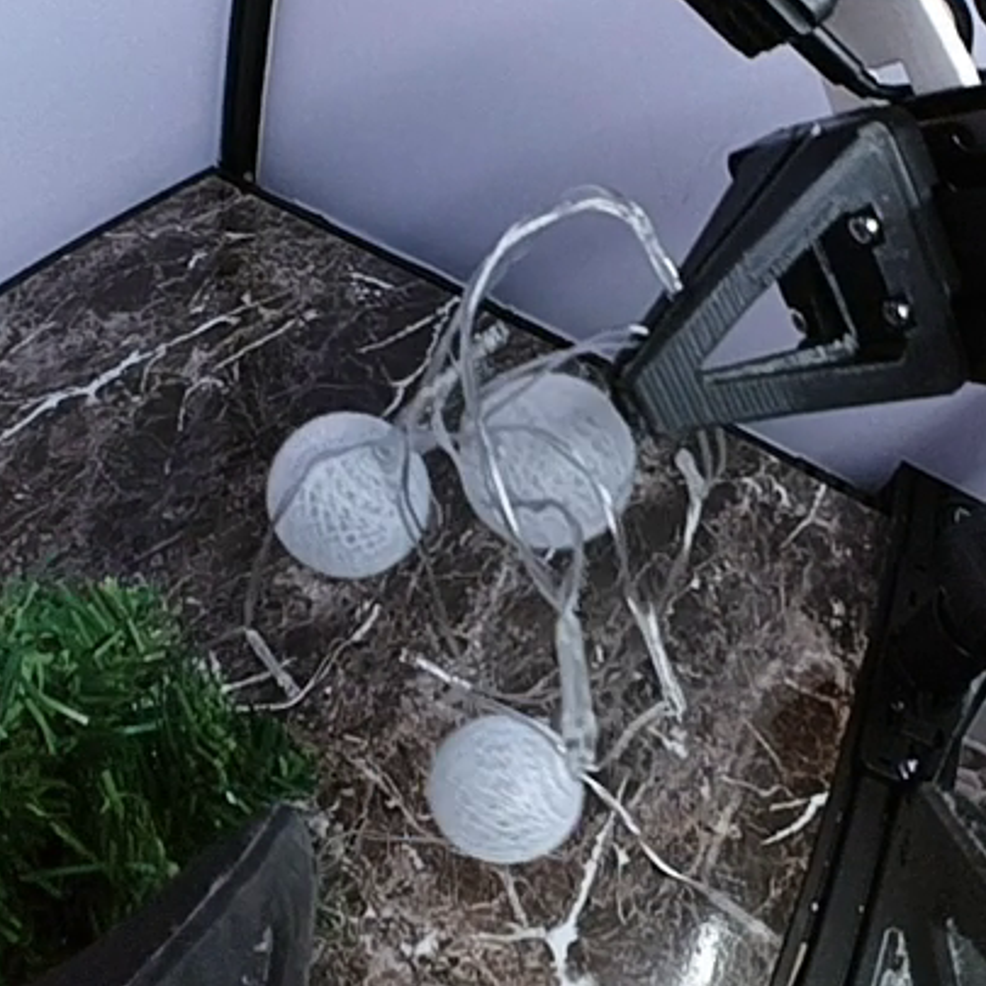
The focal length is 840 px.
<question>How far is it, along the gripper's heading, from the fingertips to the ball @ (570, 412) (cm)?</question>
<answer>About 10.4 cm.</answer>
